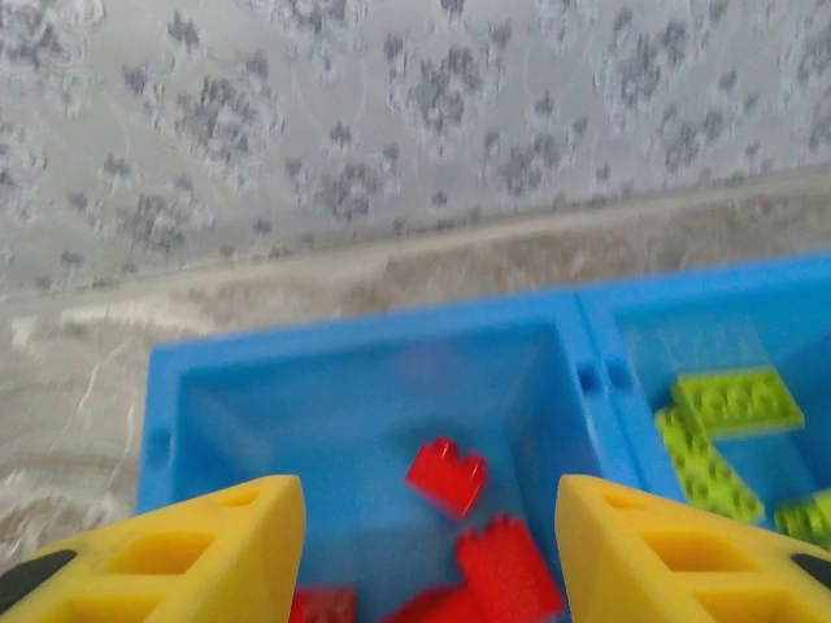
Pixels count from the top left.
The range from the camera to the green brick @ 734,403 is 264 mm.
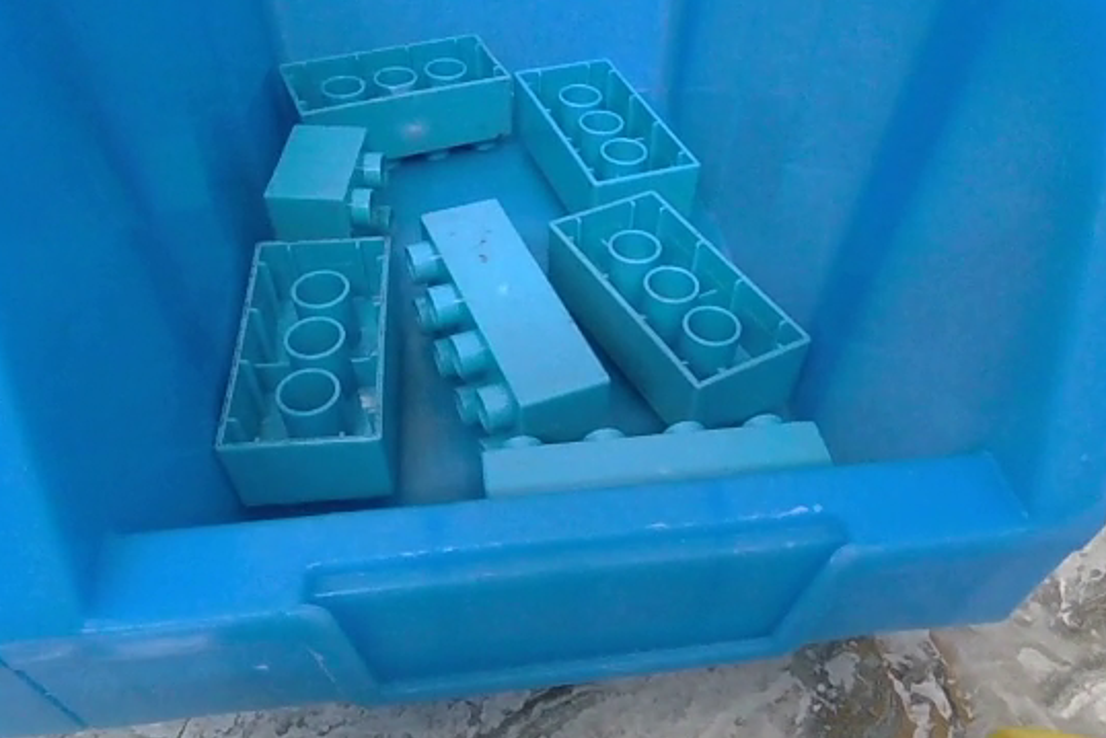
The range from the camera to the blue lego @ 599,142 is 232 mm.
